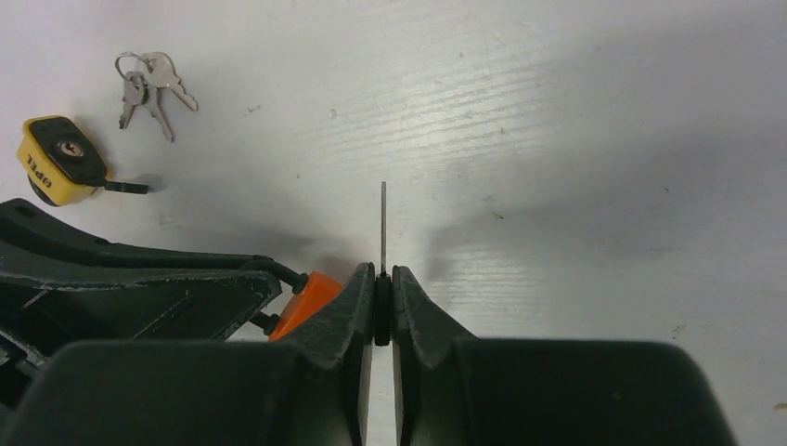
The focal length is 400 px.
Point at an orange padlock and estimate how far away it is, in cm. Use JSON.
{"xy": [306, 295], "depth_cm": 20.1}
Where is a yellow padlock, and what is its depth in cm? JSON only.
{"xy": [60, 160], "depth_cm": 24.2}
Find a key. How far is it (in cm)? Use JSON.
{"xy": [382, 223], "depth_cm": 20.2}
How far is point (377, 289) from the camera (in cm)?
13.2
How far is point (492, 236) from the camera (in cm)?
18.3
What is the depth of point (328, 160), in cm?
20.3
